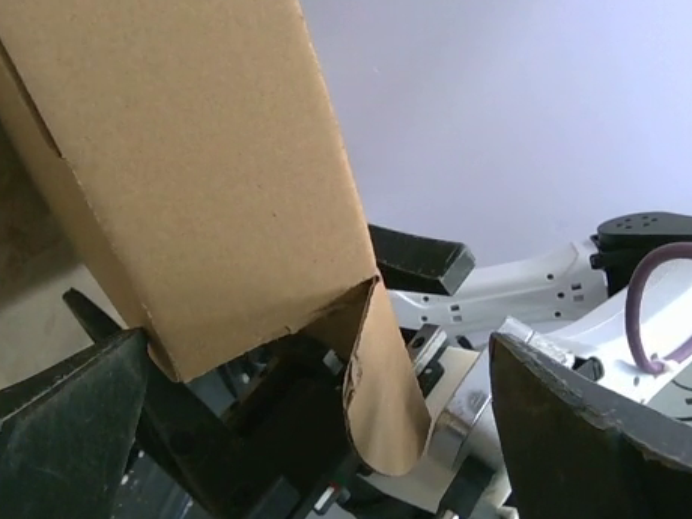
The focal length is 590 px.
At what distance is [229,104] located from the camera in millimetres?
135

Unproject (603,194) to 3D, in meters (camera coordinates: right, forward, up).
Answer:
(0.359, 0.810, 0.090)

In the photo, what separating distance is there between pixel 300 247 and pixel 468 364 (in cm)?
13.2

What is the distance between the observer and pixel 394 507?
0.251 metres

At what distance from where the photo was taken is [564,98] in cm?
76.4

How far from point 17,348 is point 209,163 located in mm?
234

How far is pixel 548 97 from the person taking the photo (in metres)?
0.765

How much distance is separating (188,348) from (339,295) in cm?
4.2

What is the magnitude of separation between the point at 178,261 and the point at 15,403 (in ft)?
0.177

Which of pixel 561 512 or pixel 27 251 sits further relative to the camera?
pixel 27 251

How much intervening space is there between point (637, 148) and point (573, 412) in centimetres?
79.1

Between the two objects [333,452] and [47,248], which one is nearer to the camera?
[333,452]

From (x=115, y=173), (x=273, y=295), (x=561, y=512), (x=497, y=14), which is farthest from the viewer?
(x=497, y=14)

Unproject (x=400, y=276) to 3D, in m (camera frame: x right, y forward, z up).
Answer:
(0.022, 0.237, -0.007)

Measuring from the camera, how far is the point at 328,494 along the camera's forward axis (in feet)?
0.658

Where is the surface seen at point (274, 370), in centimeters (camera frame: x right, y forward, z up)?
(-3.1, 25.4, -4.8)

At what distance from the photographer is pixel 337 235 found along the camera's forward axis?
15.5 cm

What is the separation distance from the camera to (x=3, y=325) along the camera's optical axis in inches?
11.97

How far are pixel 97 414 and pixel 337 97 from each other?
72.7 cm

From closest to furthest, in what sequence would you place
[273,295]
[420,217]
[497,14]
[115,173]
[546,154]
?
[115,173]
[273,295]
[497,14]
[546,154]
[420,217]

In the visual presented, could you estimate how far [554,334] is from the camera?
1.149 ft

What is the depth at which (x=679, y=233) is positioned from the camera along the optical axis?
0.425 m
